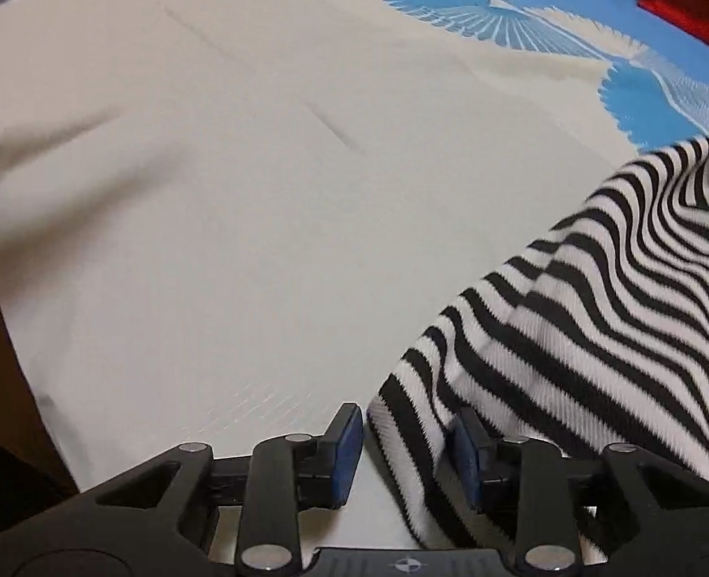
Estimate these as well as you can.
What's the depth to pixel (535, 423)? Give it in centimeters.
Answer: 13.7
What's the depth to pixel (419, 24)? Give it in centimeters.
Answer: 38.9
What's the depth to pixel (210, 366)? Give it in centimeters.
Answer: 17.7
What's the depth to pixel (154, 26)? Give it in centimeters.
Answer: 35.5
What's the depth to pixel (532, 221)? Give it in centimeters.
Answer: 24.1
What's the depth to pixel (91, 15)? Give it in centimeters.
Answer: 37.2
